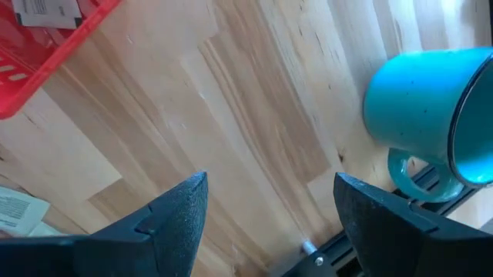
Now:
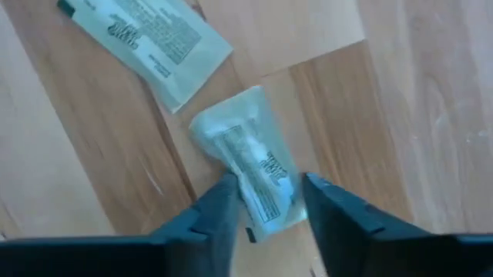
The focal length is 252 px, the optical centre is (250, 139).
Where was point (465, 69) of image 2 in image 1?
[171, 181]
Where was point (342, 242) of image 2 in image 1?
on the gripper
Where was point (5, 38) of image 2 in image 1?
out of view
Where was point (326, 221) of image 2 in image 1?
on the gripper
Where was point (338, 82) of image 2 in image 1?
[116, 202]
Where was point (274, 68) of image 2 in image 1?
[81, 205]
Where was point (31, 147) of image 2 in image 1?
out of view
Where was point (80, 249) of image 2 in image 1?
on the gripper
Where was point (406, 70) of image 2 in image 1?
[145, 188]
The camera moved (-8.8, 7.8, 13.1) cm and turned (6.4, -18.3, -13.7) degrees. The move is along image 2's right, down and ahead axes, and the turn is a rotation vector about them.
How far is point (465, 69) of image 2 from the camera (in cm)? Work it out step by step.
Match in image 1: (171, 181)
Lens distortion: small
With the camera's turn undone = (171, 181) rotated by (-6.4, 18.3, 13.7) degrees = (242, 197)
Shift in x = 242 - 465 = -223 px
Pixels from centre = 242 - 250 = -8 px
Depth = (focal length · move right - pixels from centre · move ahead) / shift = (252 · (-8.8) - (-8) · 13.1) / (-223) = (-2217.6 - (-104.8)) / (-223) = -2112.8 / (-223) = 9.5 cm
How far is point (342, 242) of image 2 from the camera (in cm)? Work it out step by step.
Match in image 1: it moves with the camera, so can't triangulate
Estimated depth ≈ 7.1 cm
